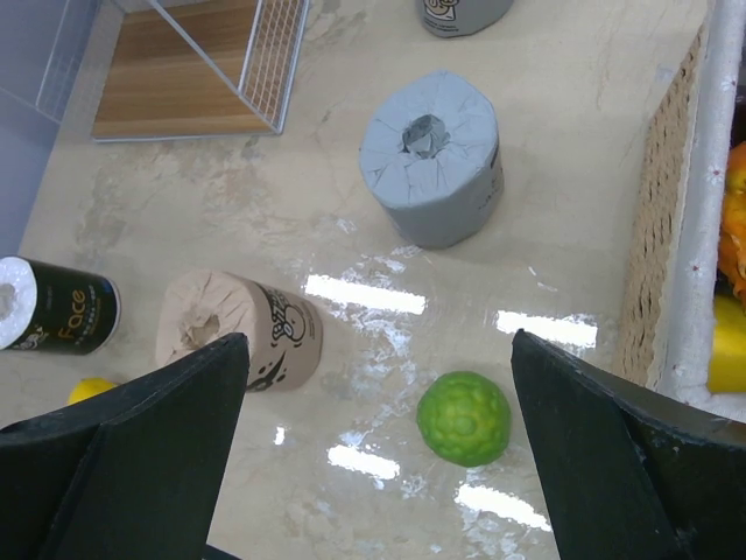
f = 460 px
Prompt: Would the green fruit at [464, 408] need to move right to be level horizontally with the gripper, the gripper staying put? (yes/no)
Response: no

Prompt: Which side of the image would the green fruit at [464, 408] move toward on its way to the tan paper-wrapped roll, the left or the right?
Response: left

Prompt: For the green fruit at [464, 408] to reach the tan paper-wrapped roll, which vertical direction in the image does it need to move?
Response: up

